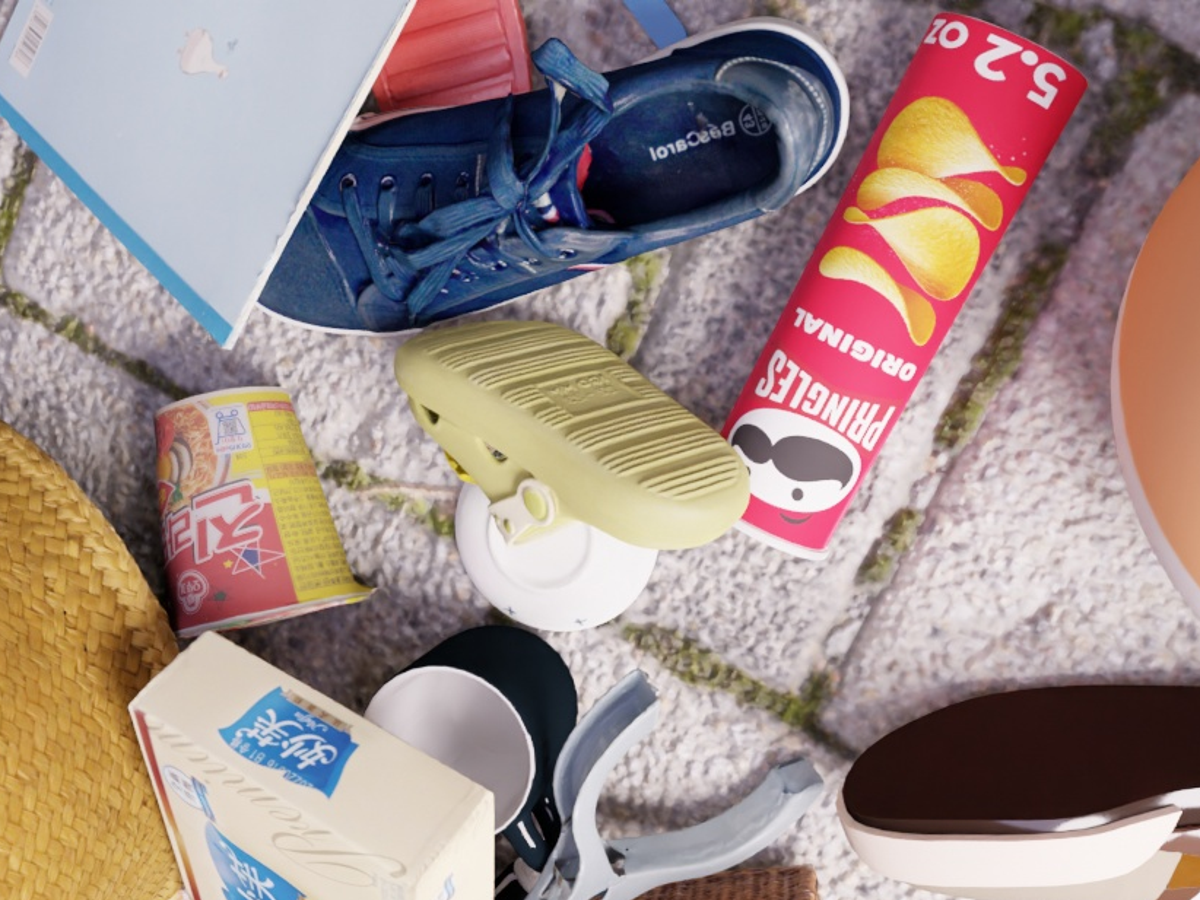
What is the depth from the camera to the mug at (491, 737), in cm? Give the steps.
Edge pixels: (385, 683), (556, 843)
Physical size parallel to the image plane ≈ 11.3 cm
Size in the image = √((556 − 385)² + (843 − 683)²) = 234 px
Focal length ≈ 1340 px
Distance = focal length × physical size / size in the image = 1340 × 11.3 / 234 = 64.7 cm
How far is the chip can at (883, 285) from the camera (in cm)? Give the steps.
Edge pixels: (1017, 37), (759, 540)
Physical size parallel to the image plane ≈ 24.0 cm
Size in the image = √((1017 − 759)² + (540 − 37)²) = 565 px
Distance = focal length × physical size / size in the image = 1340 × 24.0 / 565 = 56.9 cm
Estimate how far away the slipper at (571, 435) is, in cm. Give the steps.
Edge pixels: (416, 335), (697, 547)
Physical size parallel to the image plane ≈ 15.6 cm
Size in the image = √((697 − 416)² + (547 − 335)²) = 352 px
Distance = focal length × physical size / size in the image = 1340 × 15.6 / 352 = 59.4 cm
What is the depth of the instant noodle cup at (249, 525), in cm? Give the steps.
Edge pixels: (225, 389), (273, 622)
Physical size parallel to the image plane ≈ 11.7 cm
Size in the image = √((273 − 225)² + (622 − 389)²) = 238 px
Distance = focal length × physical size / size in the image = 1340 × 11.7 / 238 = 65.9 cm
